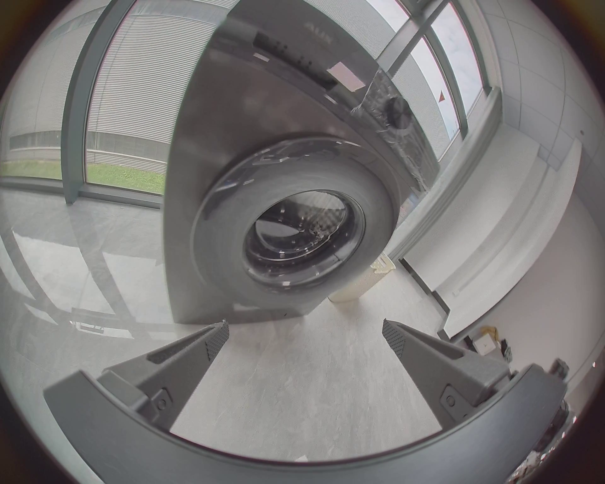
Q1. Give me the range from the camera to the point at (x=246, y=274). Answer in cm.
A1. 35.1

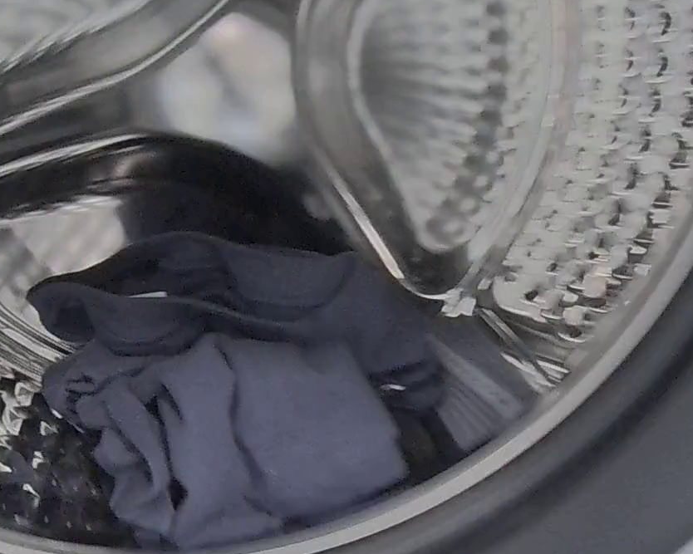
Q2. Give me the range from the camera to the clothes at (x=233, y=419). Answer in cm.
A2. 17.8

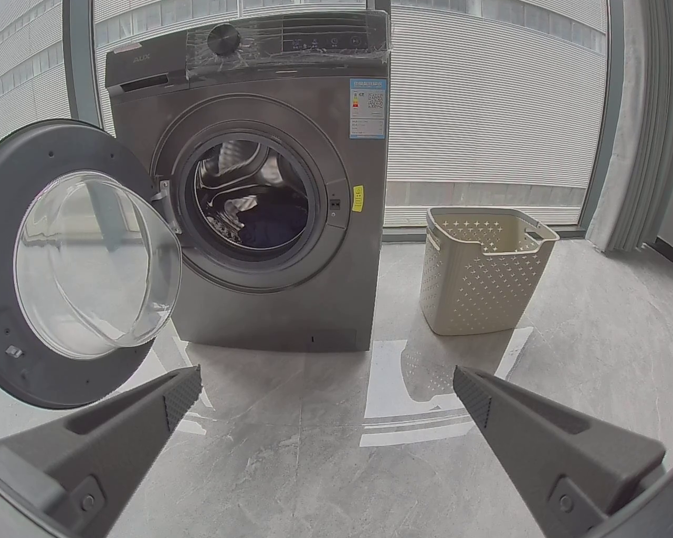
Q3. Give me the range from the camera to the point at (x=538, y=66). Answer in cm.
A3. 93.7

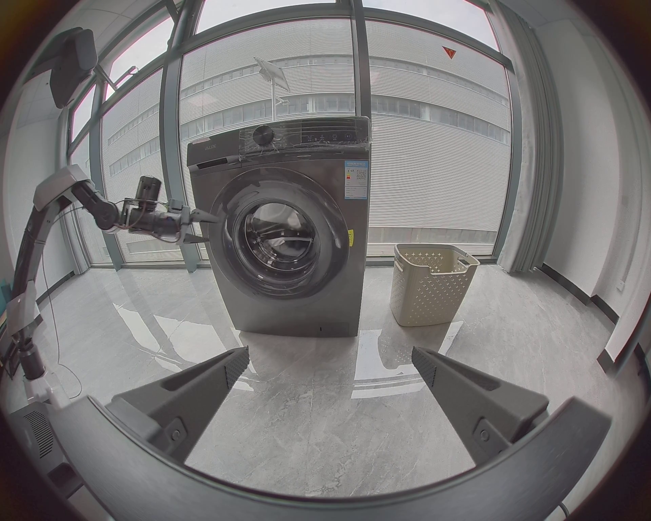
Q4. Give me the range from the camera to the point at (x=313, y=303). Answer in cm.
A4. 66.9

